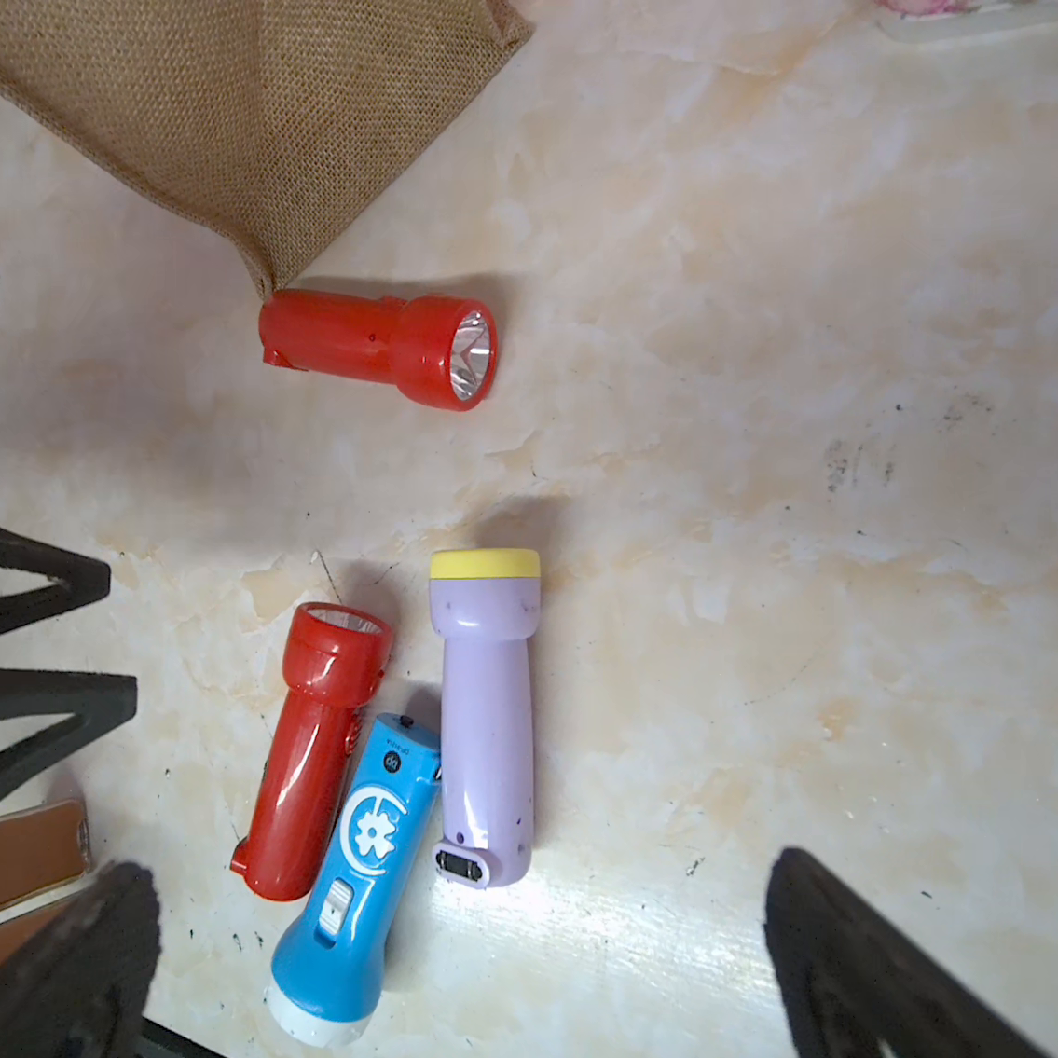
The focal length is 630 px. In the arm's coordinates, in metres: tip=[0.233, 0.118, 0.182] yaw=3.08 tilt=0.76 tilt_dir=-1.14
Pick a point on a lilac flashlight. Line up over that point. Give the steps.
Lilac flashlight: at (480, 584)
Where the gripper would land: (644, 754)
Error right in the image ≈ -0.051 m
Error up in the image ≈ 0.061 m
Image right, in the arm's axes = (cos(yaw), sin(yaw)) = (cos(3.08), sin(3.08)) = (-0.998, 0.062)
Image up, in the arm's axes = (-sin(yaw), cos(yaw)) = (-0.062, -0.998)
Move = error right * image right + error up * image up = -0.051 * (-0.998, 0.062) + 0.061 * (-0.062, -0.998) = (0.047, -0.064) m
Target = tip + move = (0.233, 0.118) + (0.047, -0.064) = (0.280, 0.054) m
Length of the move = sqrt(0.047^2 + (-0.064)^2) = 0.079 m
Lined up before moving (within 0.02 m)? 0.079 >= 0.02, so no
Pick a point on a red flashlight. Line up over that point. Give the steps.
Red flashlight: at (424, 343)
Where the gripper would land: (644, 754)
Error right in the image ≈ -0.075 m
Error up in the image ≈ 0.158 m
Image right, in the arm's axes = (cos(yaw), sin(yaw)) = (cos(3.08), sin(3.08)) = (-0.998, 0.062)
Image up, in the arm's axes = (-sin(yaw), cos(yaw)) = (-0.062, -0.998)
Move = error right * image right + error up * image up = -0.075 * (-0.998, 0.062) + 0.158 * (-0.062, -0.998) = (0.065, -0.162) m
Target = tip + move = (0.233, 0.118) + (0.065, -0.162) = (0.298, -0.044) m
Length of the move = sqrt(0.065^2 + (-0.162)^2) = 0.175 m
Lined up before moving (within 0.02 m)? 0.175 >= 0.02, so no
